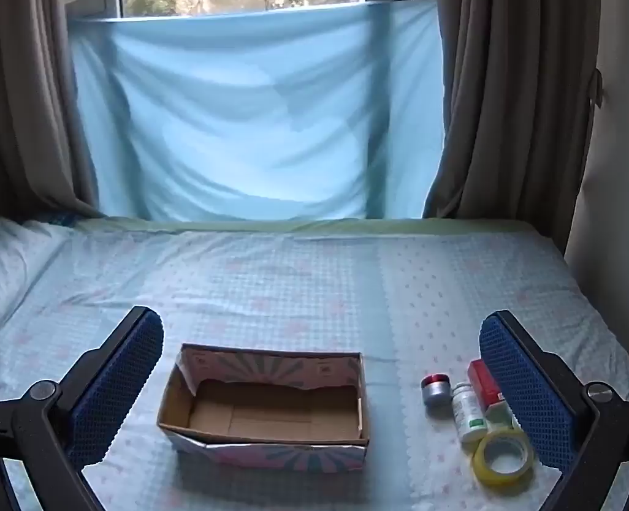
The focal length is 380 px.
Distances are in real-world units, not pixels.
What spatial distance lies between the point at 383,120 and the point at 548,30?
60.5 centimetres

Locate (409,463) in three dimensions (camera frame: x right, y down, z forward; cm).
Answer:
(15.0, 34.4, 53.4)

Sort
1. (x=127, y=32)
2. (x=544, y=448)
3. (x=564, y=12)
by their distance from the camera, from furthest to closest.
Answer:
(x=127, y=32), (x=564, y=12), (x=544, y=448)

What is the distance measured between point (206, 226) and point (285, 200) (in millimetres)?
345

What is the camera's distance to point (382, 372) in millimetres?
687

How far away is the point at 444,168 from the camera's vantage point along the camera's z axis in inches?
41.02

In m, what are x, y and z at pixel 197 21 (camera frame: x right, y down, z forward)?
(-0.379, -0.722, 0.980)

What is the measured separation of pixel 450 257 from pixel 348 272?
271 mm

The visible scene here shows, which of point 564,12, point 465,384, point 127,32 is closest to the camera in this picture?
point 465,384

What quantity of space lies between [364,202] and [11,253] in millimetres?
1205

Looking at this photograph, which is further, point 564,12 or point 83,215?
point 83,215

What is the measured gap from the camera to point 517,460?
49.6 centimetres

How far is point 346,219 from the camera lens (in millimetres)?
1113

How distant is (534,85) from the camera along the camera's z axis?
836 mm

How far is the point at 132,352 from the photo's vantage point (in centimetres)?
9.4

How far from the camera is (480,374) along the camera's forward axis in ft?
2.023

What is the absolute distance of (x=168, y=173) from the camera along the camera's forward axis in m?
1.311

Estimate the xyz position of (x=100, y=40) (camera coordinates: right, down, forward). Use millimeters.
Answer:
(-762, -721, 1001)

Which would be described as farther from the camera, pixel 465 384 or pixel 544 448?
pixel 465 384

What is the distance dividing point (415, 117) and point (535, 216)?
0.526m

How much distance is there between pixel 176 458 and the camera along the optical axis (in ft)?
1.787

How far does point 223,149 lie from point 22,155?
2.381ft

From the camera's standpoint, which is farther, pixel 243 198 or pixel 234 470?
pixel 243 198
